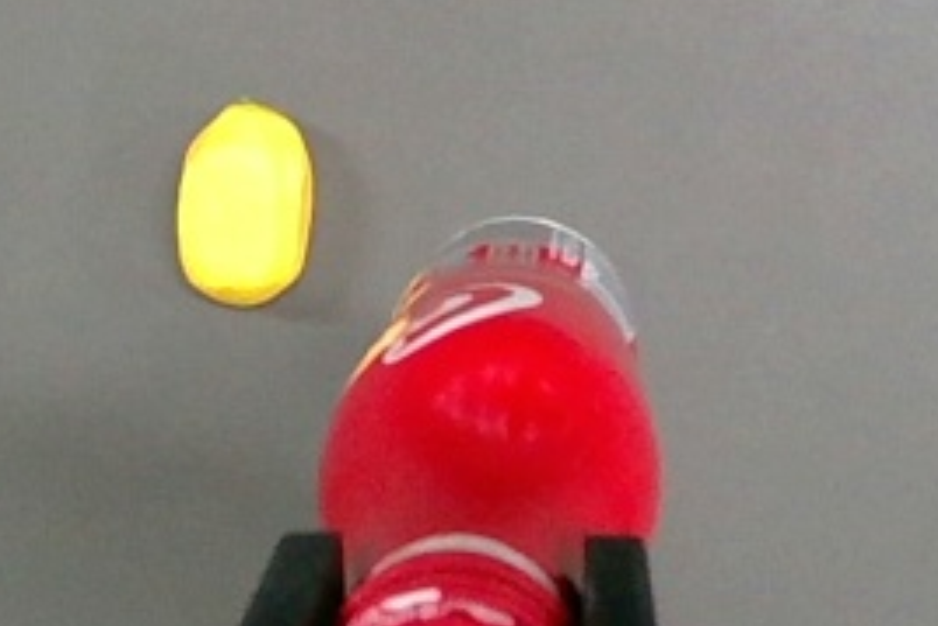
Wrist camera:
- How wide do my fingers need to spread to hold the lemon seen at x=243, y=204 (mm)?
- Close to 53 millimeters.
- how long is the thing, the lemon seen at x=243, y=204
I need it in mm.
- Somewhere around 82 millimeters.
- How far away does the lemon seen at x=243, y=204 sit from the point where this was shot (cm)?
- It's 52.2 centimeters away.
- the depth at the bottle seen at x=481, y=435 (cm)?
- Somewhere near 16.9 centimeters.
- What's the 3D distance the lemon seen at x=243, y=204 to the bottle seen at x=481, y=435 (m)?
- Approximately 0.369 meters.
